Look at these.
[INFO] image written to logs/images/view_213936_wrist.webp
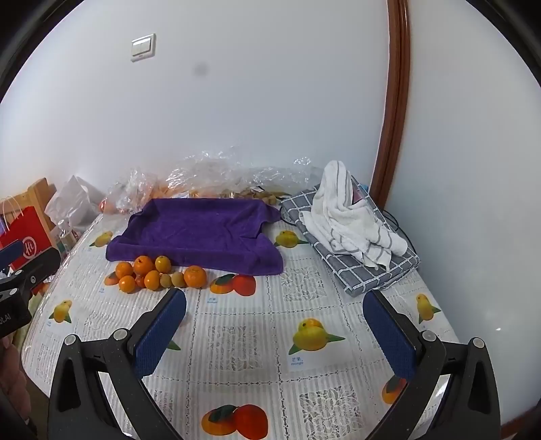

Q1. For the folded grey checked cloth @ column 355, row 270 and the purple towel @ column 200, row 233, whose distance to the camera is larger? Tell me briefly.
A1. It would be the purple towel.

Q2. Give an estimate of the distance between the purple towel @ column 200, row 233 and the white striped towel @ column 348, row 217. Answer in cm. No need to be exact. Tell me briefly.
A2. roughly 33 cm

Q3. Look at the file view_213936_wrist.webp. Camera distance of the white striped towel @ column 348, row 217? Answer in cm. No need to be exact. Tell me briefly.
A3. Close to 40 cm.

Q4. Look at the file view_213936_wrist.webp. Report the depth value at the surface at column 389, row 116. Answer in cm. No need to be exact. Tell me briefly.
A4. It's roughly 52 cm from the lens.

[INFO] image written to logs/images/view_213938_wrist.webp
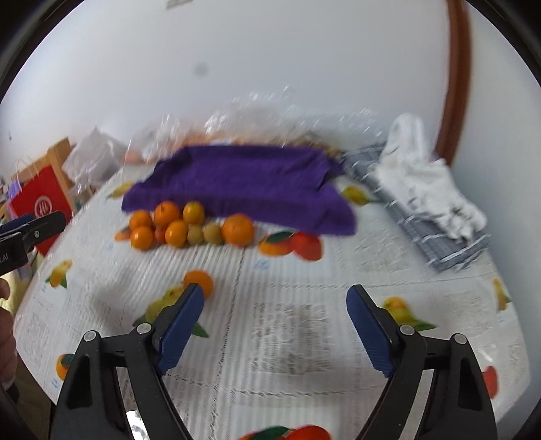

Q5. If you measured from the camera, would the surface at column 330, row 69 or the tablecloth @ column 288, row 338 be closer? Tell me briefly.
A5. I'd say the tablecloth @ column 288, row 338.

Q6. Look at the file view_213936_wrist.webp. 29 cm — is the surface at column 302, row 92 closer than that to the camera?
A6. nope

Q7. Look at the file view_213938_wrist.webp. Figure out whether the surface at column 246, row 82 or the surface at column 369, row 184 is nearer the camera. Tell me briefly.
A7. It looks like the surface at column 369, row 184 is nearer.

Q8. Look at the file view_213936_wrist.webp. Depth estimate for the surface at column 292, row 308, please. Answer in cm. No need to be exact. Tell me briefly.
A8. I'd estimate 33 cm.

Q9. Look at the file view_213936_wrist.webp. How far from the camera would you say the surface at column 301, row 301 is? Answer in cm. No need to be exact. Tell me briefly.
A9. Its depth is about 34 cm.

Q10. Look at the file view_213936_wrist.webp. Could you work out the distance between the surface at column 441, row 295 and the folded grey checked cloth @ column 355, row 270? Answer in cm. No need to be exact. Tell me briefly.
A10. They're about 29 cm apart.

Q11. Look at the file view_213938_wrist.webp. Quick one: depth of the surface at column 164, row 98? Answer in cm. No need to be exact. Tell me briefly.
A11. 47 cm from the camera.

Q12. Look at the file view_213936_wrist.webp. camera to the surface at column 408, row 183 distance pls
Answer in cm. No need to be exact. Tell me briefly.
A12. It's roughly 53 cm from the lens.

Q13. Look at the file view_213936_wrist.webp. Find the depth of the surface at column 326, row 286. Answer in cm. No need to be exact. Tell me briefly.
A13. I'd estimate 36 cm.

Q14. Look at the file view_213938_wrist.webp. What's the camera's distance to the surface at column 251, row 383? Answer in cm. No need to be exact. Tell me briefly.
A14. Estimated at 14 cm.

